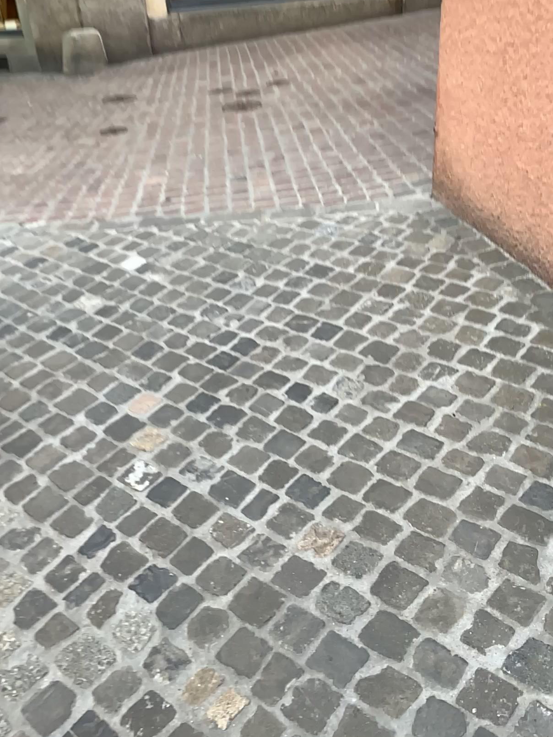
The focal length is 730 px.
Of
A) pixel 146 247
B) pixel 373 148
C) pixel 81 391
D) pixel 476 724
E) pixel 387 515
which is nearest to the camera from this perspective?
pixel 476 724

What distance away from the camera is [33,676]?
5.13ft

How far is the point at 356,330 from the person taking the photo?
8.17 feet

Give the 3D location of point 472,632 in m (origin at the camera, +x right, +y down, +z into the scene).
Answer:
(0.39, 0.53, 1.52)

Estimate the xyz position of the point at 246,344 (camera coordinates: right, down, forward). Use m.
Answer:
(-0.10, -0.08, 2.50)

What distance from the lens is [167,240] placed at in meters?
3.27

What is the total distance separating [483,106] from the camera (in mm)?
2674

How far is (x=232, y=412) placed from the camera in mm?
2204

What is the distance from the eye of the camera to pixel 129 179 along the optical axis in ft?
13.8

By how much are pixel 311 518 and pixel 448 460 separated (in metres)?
0.40

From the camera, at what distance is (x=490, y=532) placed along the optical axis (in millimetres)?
1714

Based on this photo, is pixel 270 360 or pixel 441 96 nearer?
pixel 270 360

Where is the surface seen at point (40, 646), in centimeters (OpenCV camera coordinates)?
(-52, 61, 162)

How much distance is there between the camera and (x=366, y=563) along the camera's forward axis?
1.69 metres

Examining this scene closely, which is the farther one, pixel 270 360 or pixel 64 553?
pixel 270 360

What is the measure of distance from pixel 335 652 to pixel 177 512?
0.57m

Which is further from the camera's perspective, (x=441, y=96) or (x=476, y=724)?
(x=441, y=96)

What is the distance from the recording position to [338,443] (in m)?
2.03

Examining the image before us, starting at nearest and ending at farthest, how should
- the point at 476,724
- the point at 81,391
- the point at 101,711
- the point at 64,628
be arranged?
the point at 476,724
the point at 101,711
the point at 64,628
the point at 81,391

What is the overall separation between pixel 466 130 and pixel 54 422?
74.3 inches

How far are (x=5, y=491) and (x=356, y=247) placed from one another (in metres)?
1.67

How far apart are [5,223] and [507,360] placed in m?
2.68

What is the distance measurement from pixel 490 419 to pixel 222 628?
3.06 feet
